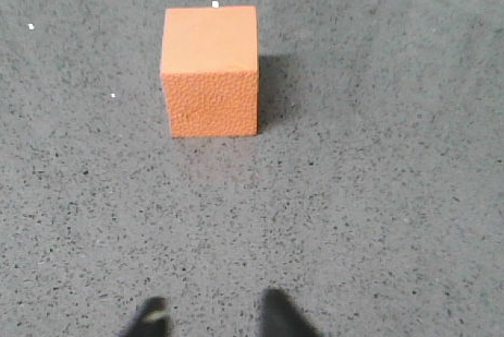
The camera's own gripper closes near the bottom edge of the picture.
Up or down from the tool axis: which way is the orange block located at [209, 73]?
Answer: up
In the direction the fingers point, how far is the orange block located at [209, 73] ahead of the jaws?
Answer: 22.6 cm
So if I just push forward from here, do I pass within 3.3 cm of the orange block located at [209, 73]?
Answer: yes
